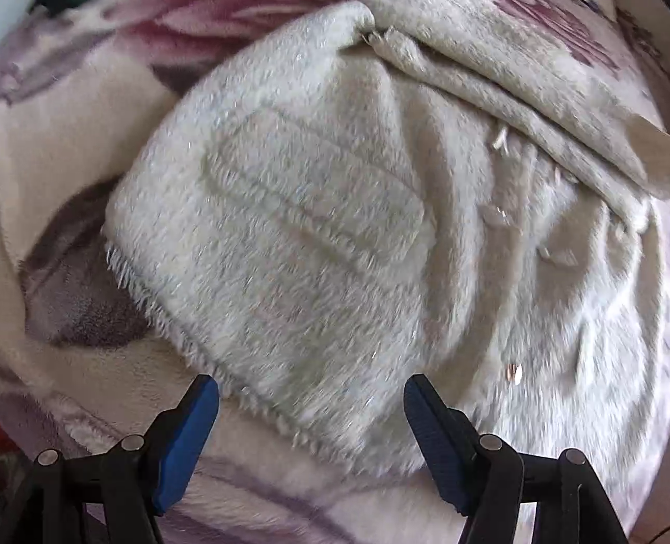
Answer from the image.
<question>How far is the spot at pixel (375, 393) from where the picture was taken?</question>
<answer>Maybe 18.0 centimeters.</answer>
<question>Give an estimate of the distance between the small metal snap located at (514, 371) and the cream fleece coat located at (317, 262).</question>
<answer>Close to 16.2 centimeters.</answer>
<question>I want to know how far the cream fleece coat located at (317, 262) is from the camera.</question>
<answer>19.2 centimeters or so.</answer>
